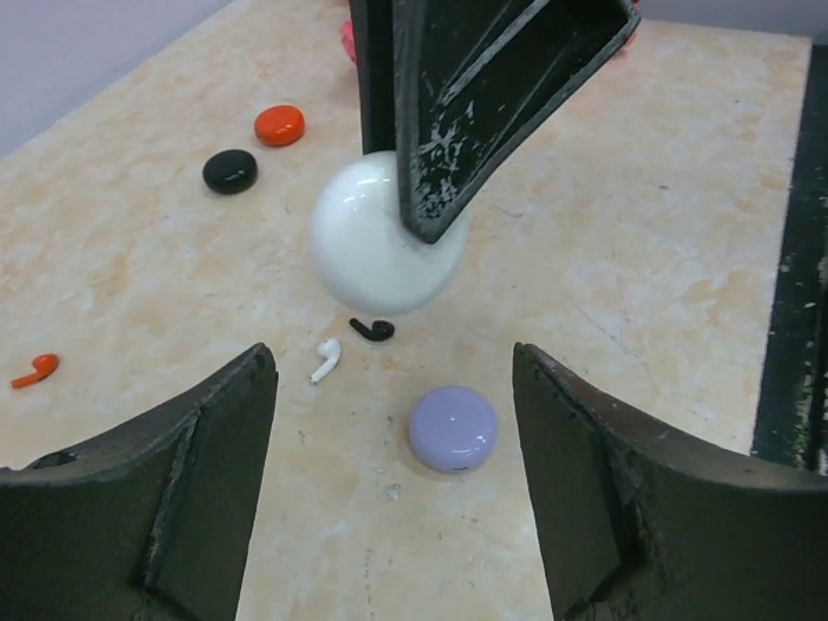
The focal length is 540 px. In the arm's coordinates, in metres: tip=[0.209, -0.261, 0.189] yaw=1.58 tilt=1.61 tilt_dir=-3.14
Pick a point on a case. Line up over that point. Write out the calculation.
Case: pixel (387, 240)
Going straight down, the gripper lands at: (442, 554)
Error right in the image ≈ 0.001 m
Error up in the image ≈ 0.023 m
Image right, in the arm's axes = (cos(yaw), sin(yaw)) = (cos(1.58), sin(1.58)) = (-0.009, 1.000)
Image up, in the arm's axes = (-sin(yaw), cos(yaw)) = (-1.000, -0.009)
Move = error right · image right + error up · image up = 0.001 · (-0.009, 1.000) + 0.023 · (-1.000, -0.009) = (-0.023, 0.001) m
New position = tip + move = (0.209, -0.261) + (-0.023, 0.001) = (0.186, -0.260) m
Distance to move = √((-0.023)² + 0.001²) = 0.023 m
Lined up before moving (within 0.02 m)? 0.023 ≥ 0.02, so no
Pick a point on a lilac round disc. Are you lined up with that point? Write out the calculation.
Lilac round disc: pixel (452, 429)
Going straight down, the gripper lands at: (442, 554)
Error right in the image ≈ 0.011 m
Error up in the image ≈ 0.059 m
Image right, in the arm's axes = (cos(yaw), sin(yaw)) = (cos(1.58), sin(1.58)) = (-0.009, 1.000)
Image up, in the arm's axes = (-sin(yaw), cos(yaw)) = (-1.000, -0.009)
Move = error right · image right + error up · image up = 0.011 · (-0.009, 1.000) + 0.059 · (-1.000, -0.009) = (-0.059, 0.010) m
New position = tip + move = (0.209, -0.261) + (-0.059, 0.010) = (0.150, -0.251) m
Distance to move = √((-0.059)² + 0.010²) = 0.060 m
Lined up (within 0.02 m)? 0.060 ≥ 0.02, so no
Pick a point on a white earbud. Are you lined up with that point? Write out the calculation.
White earbud: pixel (330, 359)
Going straight down, the gripper lands at: (442, 554)
Error right in the image ≈ -0.065 m
Error up in the image ≈ 0.118 m
Image right, in the arm's axes = (cos(yaw), sin(yaw)) = (cos(1.58), sin(1.58)) = (-0.009, 1.000)
Image up, in the arm's axes = (-sin(yaw), cos(yaw)) = (-1.000, -0.009)
Move = error right · image right + error up · image up = -0.065 · (-0.009, 1.000) + 0.118 · (-1.000, -0.009) = (-0.117, -0.066) m
New position = tip + move = (0.209, -0.261) + (-0.117, -0.066) = (0.092, -0.327) m
Distance to move = √((-0.117)² + (-0.066)²) = 0.134 m
Lined up (within 0.02 m)? 0.134 ≥ 0.02, so no
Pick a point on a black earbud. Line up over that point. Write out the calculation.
Black earbud: pixel (372, 329)
Going straight down, the gripper lands at: (442, 554)
Error right in the image ≈ -0.038 m
Error up in the image ≈ 0.138 m
Image right, in the arm's axes = (cos(yaw), sin(yaw)) = (cos(1.58), sin(1.58)) = (-0.009, 1.000)
Image up, in the arm's axes = (-sin(yaw), cos(yaw)) = (-1.000, -0.009)
Move = error right · image right + error up · image up = -0.038 · (-0.009, 1.000) + 0.138 · (-1.000, -0.009) = (-0.138, -0.039) m
New position = tip + move = (0.209, -0.261) + (-0.138, -0.039) = (0.071, -0.300) m
Distance to move = √((-0.138)² + (-0.039)²) = 0.143 m
Lined up before moving (within 0.02 m)? 0.143 ≥ 0.02, so no
